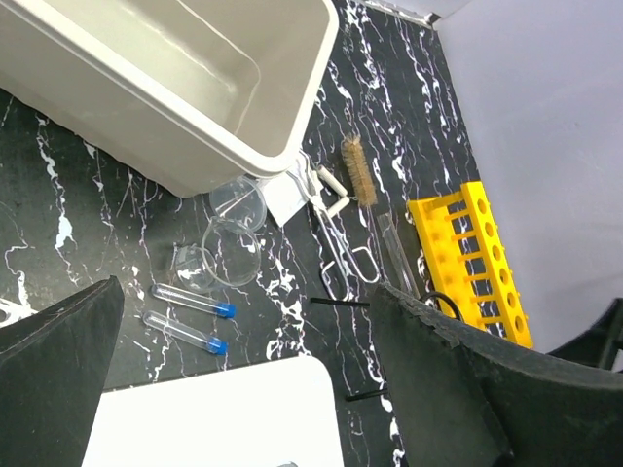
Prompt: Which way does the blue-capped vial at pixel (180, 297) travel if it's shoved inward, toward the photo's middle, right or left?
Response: right

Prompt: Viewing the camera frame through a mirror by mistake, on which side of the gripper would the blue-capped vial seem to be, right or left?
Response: right

